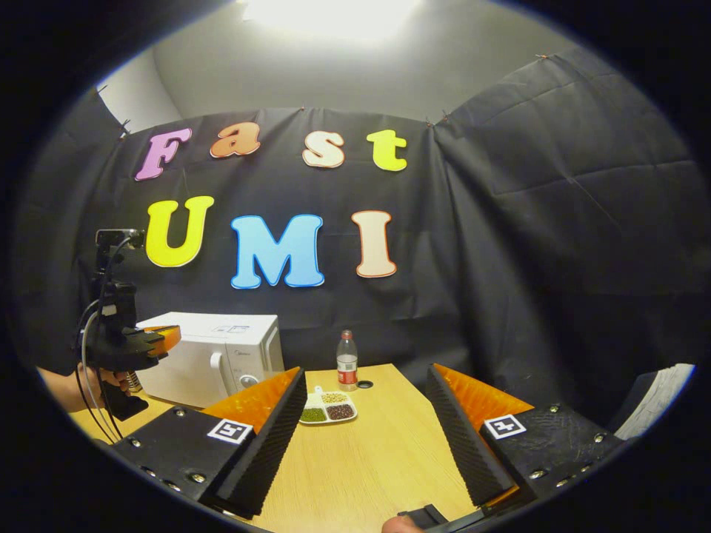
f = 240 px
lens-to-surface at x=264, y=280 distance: 80 cm
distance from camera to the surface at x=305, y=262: 85 cm
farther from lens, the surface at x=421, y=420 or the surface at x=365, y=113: The surface at x=365, y=113
